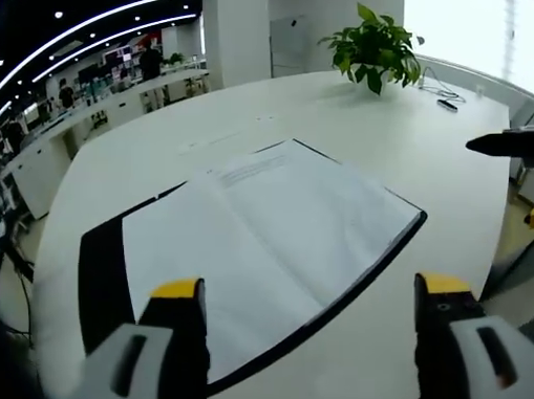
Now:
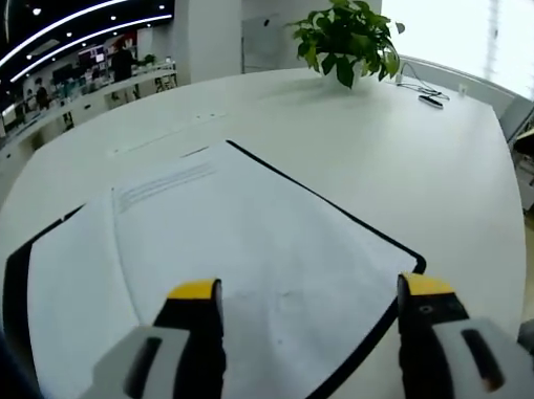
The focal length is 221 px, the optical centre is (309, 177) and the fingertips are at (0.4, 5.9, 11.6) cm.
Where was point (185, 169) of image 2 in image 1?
[268, 158]
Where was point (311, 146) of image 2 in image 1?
[355, 145]
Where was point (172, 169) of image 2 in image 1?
[258, 159]
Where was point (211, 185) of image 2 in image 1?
[292, 173]
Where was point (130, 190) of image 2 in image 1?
[228, 173]
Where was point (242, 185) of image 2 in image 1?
[316, 170]
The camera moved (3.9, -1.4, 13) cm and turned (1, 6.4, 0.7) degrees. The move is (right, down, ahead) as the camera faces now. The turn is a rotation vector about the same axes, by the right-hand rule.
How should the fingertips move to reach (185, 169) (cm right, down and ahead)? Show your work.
Same point in image 1: (268, 158)
Lens distortion: too large to triangulate
Depth: about 24.3 cm
Right of the camera: about -15.5 cm
Down from the camera: about -1.1 cm
Offset = (right, down, depth) - fingertips = (-15.5, -1.1, 24.3) - (0.4, 5.9, 11.6) = (-15.9, -7.0, 12.7) cm
Between the fingers? no
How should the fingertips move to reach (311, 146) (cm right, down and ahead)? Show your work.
Same point in image 1: (355, 145)
Lens distortion: too large to triangulate
Depth: about 32.8 cm
Right of the camera: about 0.2 cm
Down from the camera: about -4.8 cm
Offset = (right, down, depth) - fingertips = (0.2, -4.8, 32.8) - (0.4, 5.9, 11.6) = (-0.2, -10.7, 21.2) cm
Between the fingers? no
